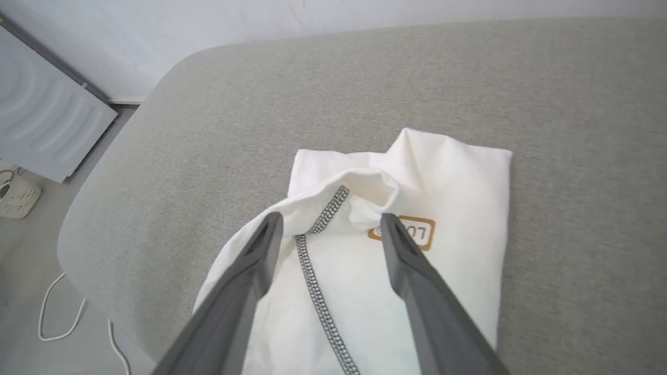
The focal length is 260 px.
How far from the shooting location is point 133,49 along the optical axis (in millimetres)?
889

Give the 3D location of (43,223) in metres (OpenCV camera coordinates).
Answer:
(-1.717, 0.222, 1.459)

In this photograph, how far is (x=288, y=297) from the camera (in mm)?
182

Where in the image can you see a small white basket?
(15, 198)

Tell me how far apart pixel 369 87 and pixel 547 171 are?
18.4cm

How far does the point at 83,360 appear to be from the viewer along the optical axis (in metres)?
0.929

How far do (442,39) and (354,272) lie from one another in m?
0.284

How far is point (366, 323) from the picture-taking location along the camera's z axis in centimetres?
16.0

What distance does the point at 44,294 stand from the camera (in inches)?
46.41

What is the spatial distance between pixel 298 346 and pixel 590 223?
8.10 inches

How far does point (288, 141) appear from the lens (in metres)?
0.283

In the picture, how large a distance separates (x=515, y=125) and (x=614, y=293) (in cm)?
13.2

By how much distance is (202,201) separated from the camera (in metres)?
0.291

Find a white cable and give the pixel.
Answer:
(42,311)

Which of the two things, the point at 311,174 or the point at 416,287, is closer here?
the point at 416,287

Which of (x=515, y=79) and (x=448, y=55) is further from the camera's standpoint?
(x=448, y=55)

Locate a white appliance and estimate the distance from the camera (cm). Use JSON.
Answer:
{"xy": [41, 120], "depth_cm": 126.5}

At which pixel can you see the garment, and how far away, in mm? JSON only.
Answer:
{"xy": [448, 177], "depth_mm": 185}

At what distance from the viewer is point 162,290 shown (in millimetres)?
272

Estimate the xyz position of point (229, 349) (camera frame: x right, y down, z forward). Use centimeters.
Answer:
(-2.4, 3.9, 6.0)

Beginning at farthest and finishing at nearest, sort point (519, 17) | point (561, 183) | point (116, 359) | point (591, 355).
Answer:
point (116, 359), point (519, 17), point (561, 183), point (591, 355)
